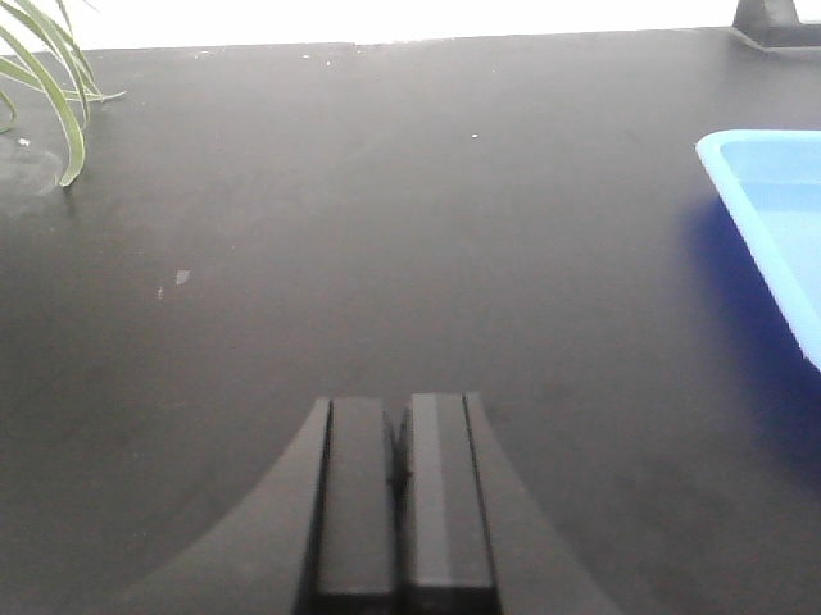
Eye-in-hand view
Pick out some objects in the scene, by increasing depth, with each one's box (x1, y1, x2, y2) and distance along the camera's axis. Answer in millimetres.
- light blue plastic tray: [697, 131, 821, 369]; 439 mm
- green spider plant: [0, 0, 123, 187]; 611 mm

